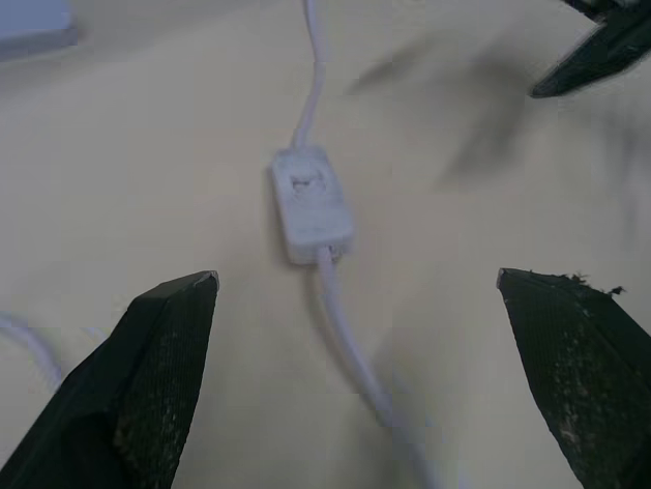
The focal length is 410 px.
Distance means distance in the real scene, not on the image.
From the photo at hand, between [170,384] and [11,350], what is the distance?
9.1 centimetres

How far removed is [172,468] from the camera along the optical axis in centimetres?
7.1

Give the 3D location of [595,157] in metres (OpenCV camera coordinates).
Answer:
(0.183, -0.059, 0.273)

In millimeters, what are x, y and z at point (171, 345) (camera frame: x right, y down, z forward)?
(-28, 18, 73)

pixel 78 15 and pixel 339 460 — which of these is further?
pixel 78 15

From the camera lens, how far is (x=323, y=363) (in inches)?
5.83

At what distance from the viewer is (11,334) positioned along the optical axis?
13.0cm

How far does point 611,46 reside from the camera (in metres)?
0.163

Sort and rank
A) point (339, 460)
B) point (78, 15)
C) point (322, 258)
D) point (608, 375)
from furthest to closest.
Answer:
point (78, 15) > point (322, 258) > point (339, 460) > point (608, 375)

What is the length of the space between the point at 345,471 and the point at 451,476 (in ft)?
0.120

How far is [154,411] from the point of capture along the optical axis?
66 mm

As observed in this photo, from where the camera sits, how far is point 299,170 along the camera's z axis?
18.9 centimetres

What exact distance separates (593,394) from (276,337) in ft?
0.339

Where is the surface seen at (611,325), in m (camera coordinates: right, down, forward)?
(0.048, 0.014, 0.068)

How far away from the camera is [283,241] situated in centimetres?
17.7

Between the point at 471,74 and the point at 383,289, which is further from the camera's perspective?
the point at 471,74

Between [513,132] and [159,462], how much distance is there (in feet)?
0.906

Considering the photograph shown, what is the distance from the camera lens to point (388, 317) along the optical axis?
0.542 ft

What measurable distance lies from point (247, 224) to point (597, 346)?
0.139 meters

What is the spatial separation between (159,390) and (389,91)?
0.246m

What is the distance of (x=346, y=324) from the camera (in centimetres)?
15.6

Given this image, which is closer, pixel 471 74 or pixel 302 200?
pixel 302 200

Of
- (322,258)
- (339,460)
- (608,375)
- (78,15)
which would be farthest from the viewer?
(78,15)
